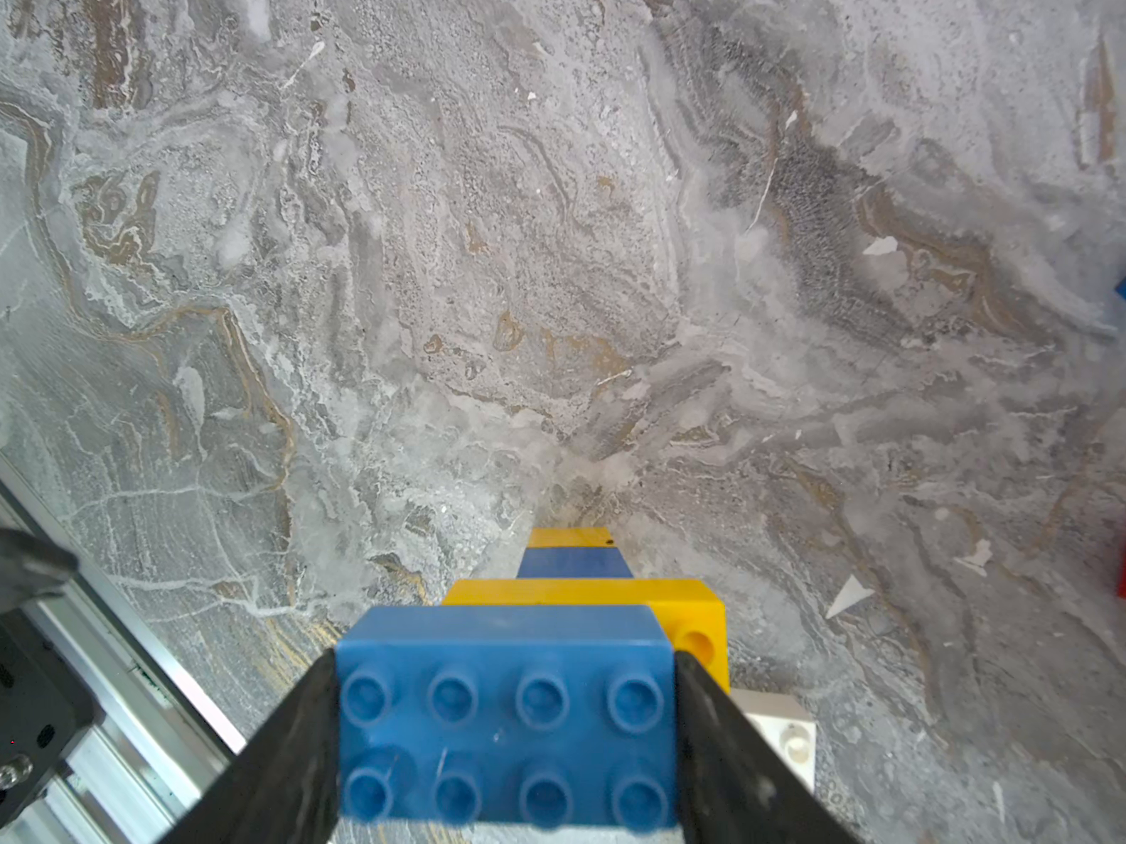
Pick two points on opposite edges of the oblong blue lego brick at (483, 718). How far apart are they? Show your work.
Actual size ≈ 5.6 cm
Edge pixels: (342, 718), (674, 718)
Apparent size = 674 - 342 = 332 px
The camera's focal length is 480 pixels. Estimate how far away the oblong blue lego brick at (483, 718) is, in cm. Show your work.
Distance = focal length · actual size / apparent size = 480 · 5.6 / 332 = 8.1 cm
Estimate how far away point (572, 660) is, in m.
0.08
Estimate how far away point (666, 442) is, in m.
0.20
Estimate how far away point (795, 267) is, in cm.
19.8
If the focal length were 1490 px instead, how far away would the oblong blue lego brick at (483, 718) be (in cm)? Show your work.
Distance = focal length · actual size / apparent size = 1490 · 5.6 / 332 = 25.1 cm
